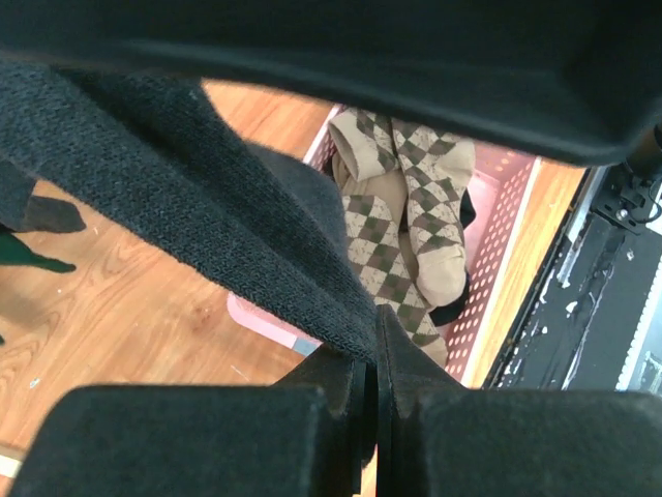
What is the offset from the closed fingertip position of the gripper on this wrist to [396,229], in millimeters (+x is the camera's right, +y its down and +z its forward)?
(48, -38, 268)

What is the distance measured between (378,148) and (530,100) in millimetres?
385

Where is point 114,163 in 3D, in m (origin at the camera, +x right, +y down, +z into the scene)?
(-0.034, -0.014, 0.074)

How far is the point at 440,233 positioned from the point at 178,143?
0.327 m

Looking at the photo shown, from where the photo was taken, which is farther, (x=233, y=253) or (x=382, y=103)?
(x=233, y=253)

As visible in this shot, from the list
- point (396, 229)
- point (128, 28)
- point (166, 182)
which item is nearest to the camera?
point (128, 28)

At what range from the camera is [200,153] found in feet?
0.268

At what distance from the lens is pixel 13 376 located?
1.368 ft

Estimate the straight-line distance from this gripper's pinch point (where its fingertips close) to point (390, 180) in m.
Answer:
0.298

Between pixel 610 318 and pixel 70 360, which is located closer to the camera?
pixel 70 360

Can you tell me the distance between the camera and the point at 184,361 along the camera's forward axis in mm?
431

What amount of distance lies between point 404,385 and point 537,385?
0.440 metres

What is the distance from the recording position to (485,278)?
0.415 meters

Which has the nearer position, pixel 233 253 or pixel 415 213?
pixel 233 253

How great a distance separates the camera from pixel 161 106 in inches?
3.03

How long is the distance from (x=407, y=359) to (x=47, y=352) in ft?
1.424

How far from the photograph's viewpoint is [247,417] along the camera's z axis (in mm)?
33

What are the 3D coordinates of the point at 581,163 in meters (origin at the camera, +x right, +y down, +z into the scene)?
(0.034, -0.012, 0.057)

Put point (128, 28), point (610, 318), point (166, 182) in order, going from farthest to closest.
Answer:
point (610, 318) > point (166, 182) > point (128, 28)

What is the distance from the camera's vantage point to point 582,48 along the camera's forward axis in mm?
51

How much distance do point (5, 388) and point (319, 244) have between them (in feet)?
1.438

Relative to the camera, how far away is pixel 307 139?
51.5 centimetres

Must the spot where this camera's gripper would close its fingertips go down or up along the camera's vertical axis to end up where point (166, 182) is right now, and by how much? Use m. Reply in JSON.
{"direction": "up", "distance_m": 0.031}

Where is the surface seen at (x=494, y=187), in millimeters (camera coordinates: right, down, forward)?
(192, -71, 506)

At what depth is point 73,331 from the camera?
0.432 metres

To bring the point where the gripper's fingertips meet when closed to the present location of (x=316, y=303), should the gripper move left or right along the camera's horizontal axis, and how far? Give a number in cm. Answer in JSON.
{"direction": "left", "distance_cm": 1.8}
